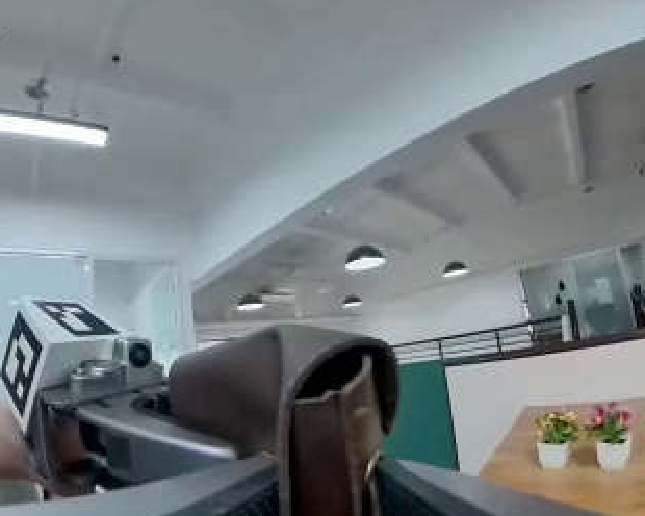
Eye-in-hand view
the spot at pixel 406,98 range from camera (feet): 5.8
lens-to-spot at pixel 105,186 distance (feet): 10.6
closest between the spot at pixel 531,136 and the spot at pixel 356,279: spot at pixel 531,136
